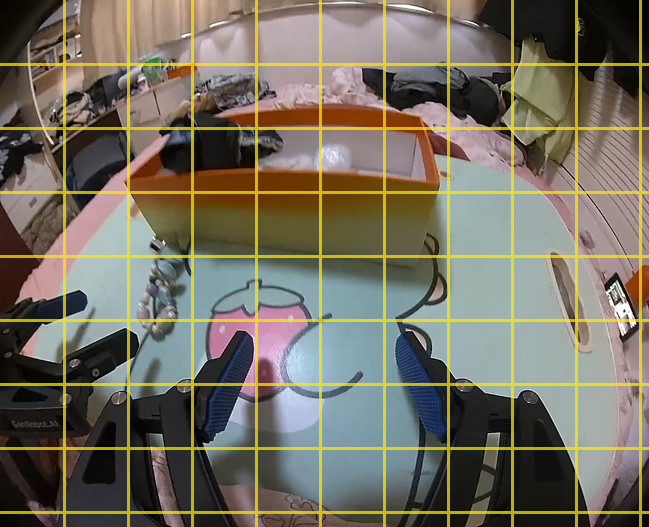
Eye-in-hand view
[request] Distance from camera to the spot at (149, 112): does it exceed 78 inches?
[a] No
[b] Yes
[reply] a
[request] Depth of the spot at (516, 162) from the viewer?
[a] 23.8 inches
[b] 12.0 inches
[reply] a
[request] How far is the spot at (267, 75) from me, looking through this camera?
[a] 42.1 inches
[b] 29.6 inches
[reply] a
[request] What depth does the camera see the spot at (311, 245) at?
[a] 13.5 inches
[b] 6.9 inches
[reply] b
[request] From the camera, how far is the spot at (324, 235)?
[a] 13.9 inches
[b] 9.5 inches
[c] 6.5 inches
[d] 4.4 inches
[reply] c
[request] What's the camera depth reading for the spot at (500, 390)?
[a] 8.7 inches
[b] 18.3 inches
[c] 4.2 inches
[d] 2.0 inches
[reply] c
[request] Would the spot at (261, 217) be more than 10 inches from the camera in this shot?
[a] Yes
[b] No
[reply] b
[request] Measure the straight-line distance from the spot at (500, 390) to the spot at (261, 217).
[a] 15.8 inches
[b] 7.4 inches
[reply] b
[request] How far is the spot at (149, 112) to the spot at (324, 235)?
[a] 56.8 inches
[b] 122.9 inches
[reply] a
